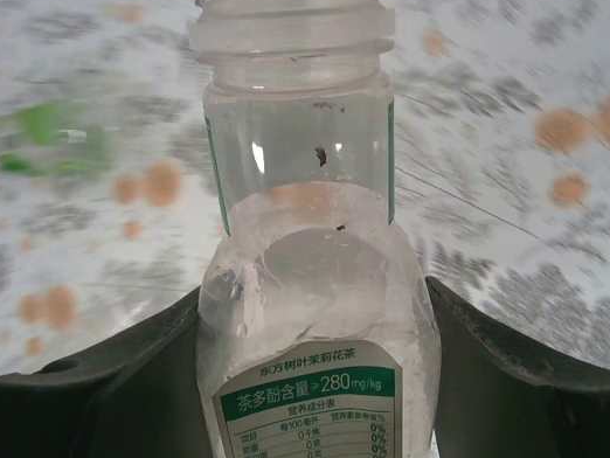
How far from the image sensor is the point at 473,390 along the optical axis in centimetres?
8.3

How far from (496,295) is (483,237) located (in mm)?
39

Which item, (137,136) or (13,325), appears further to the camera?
(13,325)

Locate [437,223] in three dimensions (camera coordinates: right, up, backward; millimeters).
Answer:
(92, 4, -314)

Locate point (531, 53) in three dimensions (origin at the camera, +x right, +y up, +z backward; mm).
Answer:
(148, 115, -289)

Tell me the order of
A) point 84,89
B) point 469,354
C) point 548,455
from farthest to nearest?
point 84,89 → point 469,354 → point 548,455

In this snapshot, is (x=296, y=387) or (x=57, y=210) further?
(x=57, y=210)

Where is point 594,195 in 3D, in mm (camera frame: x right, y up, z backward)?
(180, 21, -274)

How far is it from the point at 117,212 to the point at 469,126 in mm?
317

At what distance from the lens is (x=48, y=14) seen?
47.4 cm

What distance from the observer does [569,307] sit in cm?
28.0

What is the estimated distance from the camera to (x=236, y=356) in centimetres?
9.9

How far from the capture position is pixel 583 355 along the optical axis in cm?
27.6

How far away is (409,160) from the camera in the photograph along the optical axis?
322 millimetres

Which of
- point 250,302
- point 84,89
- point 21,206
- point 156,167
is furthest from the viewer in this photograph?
point 21,206

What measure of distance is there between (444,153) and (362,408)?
244 millimetres

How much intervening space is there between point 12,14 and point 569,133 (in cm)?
54.7

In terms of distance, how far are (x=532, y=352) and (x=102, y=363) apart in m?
0.075

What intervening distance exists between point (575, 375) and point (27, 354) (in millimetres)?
539

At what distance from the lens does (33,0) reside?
1.584 ft

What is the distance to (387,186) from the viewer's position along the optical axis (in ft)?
1.026

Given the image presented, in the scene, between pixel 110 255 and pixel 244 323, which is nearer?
pixel 244 323

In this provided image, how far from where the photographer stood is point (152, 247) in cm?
41.7
